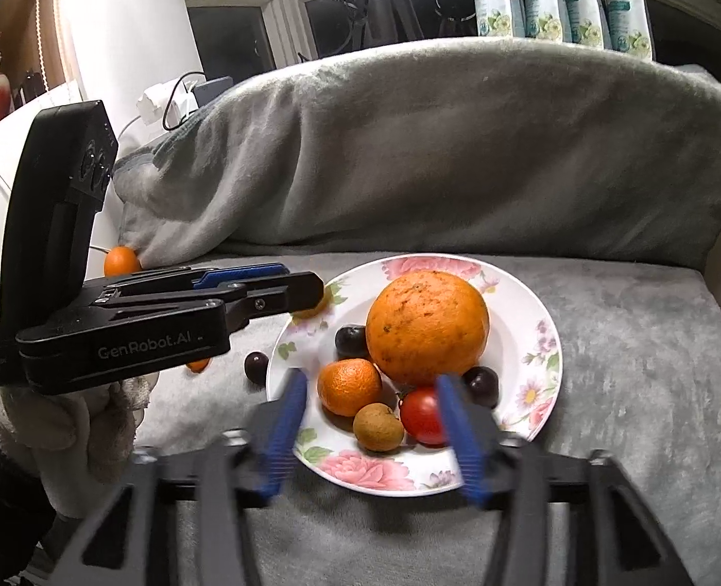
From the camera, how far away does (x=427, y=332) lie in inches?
5.97

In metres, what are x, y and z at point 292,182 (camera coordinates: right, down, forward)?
(-0.066, -0.107, 0.292)

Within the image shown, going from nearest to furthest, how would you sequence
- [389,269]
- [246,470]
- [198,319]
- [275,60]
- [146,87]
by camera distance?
[246,470] < [198,319] < [389,269] < [146,87] < [275,60]

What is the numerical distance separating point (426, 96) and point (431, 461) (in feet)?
0.80

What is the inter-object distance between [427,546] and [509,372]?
4.28 inches

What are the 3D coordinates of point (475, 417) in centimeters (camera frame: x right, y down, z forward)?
(3.5, 3.8, 8.7)

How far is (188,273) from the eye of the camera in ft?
0.53

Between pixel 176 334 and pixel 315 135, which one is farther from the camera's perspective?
pixel 315 135

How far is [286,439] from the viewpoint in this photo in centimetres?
8.1

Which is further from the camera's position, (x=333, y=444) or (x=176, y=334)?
(x=333, y=444)

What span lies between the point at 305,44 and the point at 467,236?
39.31 inches

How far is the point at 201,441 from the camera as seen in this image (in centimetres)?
18.9

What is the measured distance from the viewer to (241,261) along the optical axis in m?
0.37

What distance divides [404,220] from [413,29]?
0.680 feet

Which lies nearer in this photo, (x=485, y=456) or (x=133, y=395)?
(x=485, y=456)

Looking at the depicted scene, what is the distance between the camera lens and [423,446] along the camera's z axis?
0.15m

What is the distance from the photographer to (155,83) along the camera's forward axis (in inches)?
17.31

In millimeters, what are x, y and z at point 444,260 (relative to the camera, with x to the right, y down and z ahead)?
(64, -25, 237)

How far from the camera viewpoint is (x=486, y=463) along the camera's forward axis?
0.07m

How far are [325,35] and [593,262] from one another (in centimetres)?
111.4

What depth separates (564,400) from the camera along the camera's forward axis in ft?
0.50

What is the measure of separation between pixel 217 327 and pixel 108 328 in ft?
0.12

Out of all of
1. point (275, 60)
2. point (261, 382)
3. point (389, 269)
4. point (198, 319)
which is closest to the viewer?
point (198, 319)
